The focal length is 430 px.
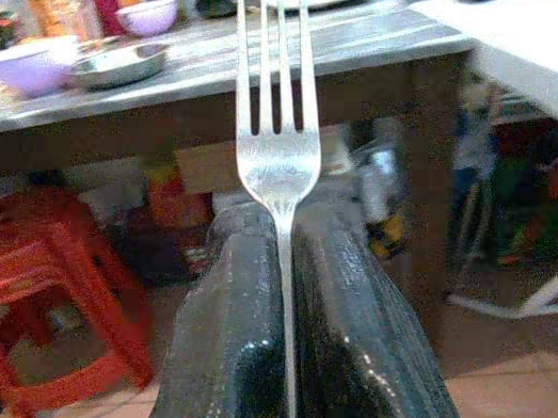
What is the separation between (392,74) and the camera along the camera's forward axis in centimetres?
56.5

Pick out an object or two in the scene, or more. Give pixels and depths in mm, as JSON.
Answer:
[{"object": "silver fork", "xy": [280, 163], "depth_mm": 110}]

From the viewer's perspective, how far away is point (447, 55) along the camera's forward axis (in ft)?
1.805

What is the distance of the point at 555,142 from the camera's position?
93.0 cm

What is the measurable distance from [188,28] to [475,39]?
0.680 metres

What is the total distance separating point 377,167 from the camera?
1.122 m

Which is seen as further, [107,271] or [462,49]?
[107,271]

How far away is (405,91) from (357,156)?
2.022ft

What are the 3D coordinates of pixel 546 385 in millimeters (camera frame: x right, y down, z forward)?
(532, 352, 882)

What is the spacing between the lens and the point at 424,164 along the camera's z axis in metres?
0.636

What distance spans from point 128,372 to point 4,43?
2.682 ft

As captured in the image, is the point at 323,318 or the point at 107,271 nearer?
the point at 323,318

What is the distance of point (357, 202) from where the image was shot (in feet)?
3.626

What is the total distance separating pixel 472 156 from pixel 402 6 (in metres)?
0.334

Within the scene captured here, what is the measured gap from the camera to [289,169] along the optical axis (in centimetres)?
10.9

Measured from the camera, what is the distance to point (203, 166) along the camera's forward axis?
111.9cm

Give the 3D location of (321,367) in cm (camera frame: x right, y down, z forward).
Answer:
(0.6, 2.2, 6.1)

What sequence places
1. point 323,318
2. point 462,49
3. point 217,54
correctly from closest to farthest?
1. point 323,318
2. point 462,49
3. point 217,54
